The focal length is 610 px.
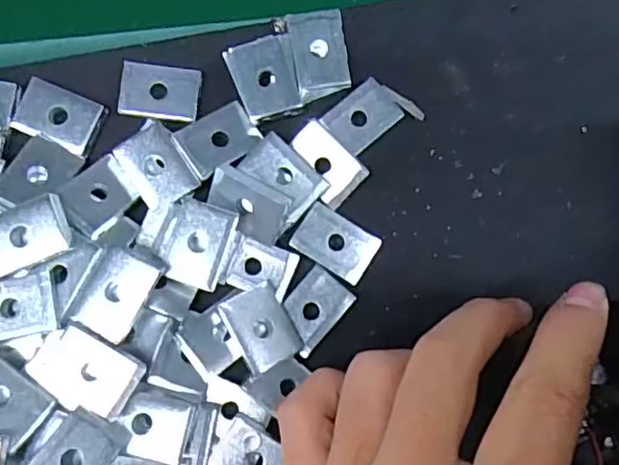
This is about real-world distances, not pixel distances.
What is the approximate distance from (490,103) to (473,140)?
0.016m

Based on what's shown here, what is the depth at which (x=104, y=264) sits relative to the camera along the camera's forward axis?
7.75 inches

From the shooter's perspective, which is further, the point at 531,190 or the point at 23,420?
the point at 531,190

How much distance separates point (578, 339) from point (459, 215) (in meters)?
0.070

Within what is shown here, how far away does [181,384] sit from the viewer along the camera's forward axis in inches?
8.22

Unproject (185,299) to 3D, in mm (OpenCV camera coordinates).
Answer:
(-43, 23, 212)

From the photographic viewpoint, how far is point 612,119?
23.5cm

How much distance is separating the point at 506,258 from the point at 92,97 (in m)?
0.162

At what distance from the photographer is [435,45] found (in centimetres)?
23.3

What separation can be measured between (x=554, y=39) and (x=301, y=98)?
0.102m

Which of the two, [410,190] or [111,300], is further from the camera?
[410,190]

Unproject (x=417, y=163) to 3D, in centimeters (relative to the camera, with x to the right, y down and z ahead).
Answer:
(4.0, -2.6, 22.8)

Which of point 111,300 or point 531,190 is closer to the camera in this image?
point 111,300

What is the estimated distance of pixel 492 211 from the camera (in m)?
0.229

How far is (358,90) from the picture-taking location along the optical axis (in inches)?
8.83

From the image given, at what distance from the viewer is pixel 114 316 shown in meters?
0.195

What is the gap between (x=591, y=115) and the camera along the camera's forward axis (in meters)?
0.235

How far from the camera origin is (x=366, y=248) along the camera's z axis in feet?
0.723

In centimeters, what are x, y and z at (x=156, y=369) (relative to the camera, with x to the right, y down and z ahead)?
(-5.1, 4.6, 20.5)

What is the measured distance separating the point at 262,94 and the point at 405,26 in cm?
6.3

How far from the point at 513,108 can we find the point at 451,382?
0.116m
